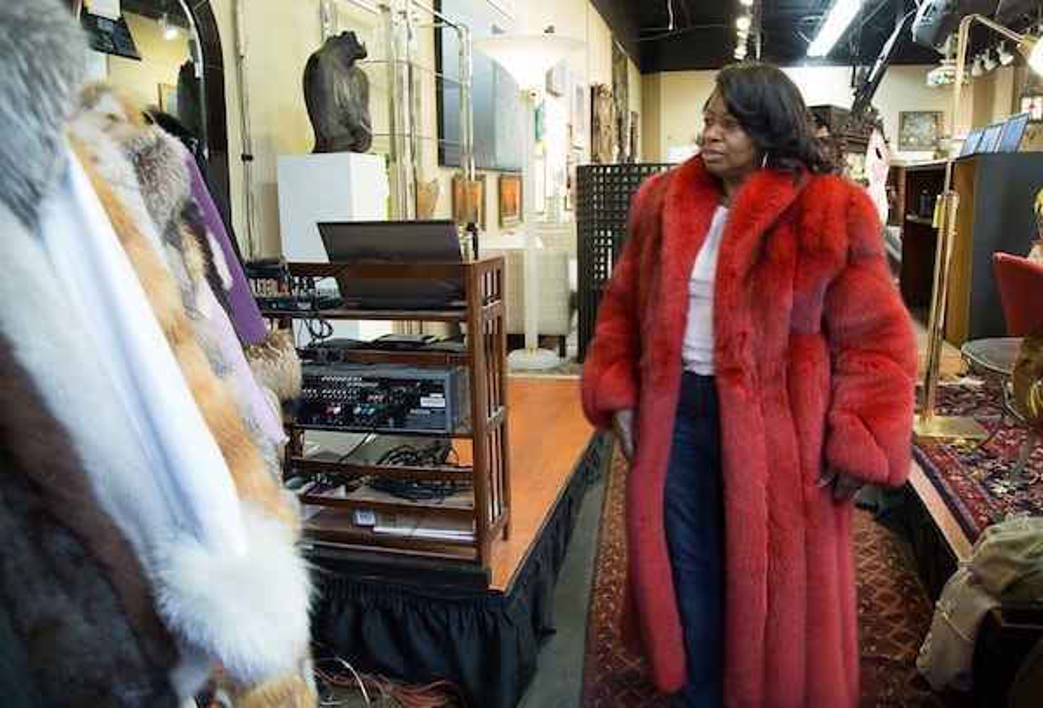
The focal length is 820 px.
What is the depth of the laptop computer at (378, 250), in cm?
202.9
